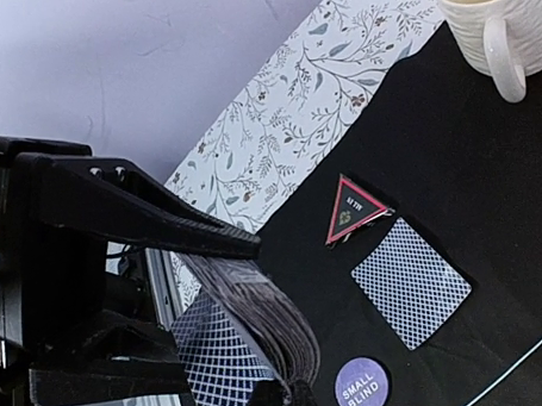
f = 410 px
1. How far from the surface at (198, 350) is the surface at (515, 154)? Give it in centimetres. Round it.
approx 25 centimetres
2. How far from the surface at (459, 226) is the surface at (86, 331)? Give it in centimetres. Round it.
approx 25 centimetres
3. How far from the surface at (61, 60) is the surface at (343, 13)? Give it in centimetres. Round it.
approx 39 centimetres
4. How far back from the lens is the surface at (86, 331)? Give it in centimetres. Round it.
Roughly 16 centimetres from the viewpoint.
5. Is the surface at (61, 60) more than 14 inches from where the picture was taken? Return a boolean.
true
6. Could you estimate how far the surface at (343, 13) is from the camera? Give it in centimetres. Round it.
I'd estimate 46 centimetres.
